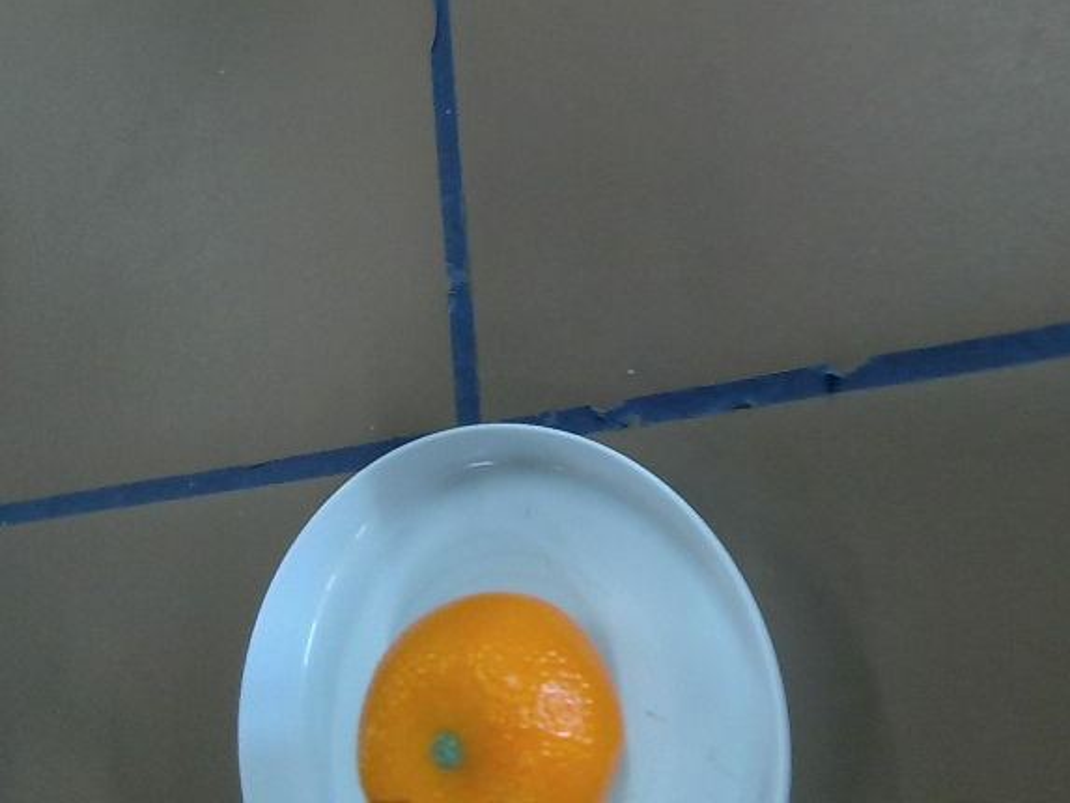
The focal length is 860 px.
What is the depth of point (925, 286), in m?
0.266
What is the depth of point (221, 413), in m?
0.353
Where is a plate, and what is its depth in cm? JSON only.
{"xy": [617, 523], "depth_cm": 27.8}
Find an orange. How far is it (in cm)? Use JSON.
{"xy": [492, 699], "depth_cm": 24.2}
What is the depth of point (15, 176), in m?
0.429
